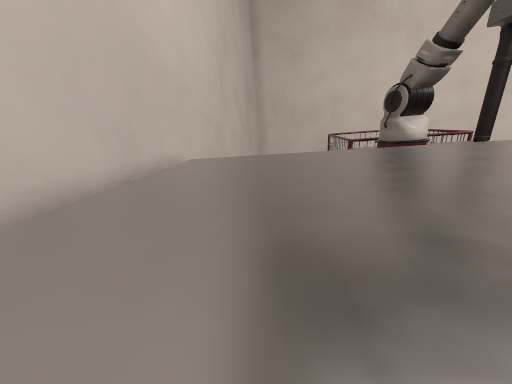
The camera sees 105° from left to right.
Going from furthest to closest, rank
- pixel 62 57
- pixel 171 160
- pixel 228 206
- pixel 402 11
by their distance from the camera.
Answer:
pixel 402 11 → pixel 171 160 → pixel 62 57 → pixel 228 206

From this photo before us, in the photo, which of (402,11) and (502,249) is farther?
(402,11)

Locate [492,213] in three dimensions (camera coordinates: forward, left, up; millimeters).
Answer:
(141, -170, -15)

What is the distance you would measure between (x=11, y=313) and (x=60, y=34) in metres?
0.363

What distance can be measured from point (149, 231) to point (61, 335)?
83 millimetres

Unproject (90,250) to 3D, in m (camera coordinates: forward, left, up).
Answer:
(0.137, 0.116, -0.041)

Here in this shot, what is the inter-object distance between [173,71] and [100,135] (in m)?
0.323

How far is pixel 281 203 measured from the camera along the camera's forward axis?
0.191 m

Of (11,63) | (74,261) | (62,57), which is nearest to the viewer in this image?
(74,261)

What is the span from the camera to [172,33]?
0.540 metres

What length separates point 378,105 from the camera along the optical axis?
75.06 inches

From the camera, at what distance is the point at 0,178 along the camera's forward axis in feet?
0.689

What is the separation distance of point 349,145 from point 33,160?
3.368 ft

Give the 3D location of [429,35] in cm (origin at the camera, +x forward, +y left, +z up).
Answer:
(168.3, -149.2, 134.6)

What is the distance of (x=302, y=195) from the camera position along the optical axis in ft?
0.678

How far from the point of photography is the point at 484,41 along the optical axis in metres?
1.643

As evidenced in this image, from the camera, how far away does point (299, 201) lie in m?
0.192

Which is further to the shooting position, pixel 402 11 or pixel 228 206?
pixel 402 11

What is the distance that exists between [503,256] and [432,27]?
99.46 inches

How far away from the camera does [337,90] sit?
1917 millimetres

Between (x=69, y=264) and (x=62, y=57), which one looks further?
(x=62, y=57)

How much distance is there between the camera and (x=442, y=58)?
1.920 feet

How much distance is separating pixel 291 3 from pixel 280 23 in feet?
0.551
